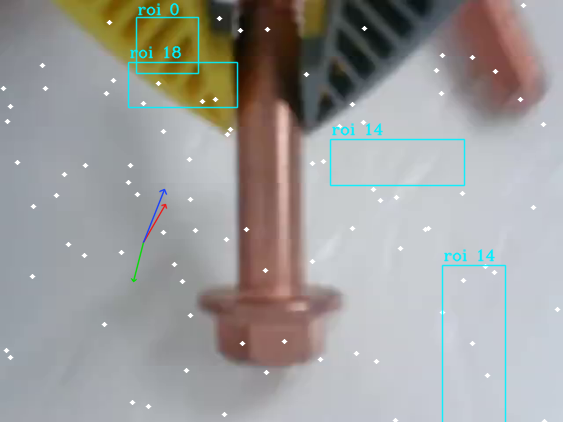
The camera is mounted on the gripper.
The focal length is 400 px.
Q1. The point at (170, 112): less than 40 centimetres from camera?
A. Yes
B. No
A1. A

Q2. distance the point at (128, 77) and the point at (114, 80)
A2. 0.5 centimetres

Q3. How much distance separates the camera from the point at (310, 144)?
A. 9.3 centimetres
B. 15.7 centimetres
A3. B

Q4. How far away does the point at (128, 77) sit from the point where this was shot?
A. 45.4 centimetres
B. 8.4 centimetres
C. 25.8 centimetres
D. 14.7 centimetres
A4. D

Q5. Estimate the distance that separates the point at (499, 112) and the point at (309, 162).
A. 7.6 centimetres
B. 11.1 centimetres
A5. A

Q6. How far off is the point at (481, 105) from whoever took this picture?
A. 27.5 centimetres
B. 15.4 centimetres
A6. B

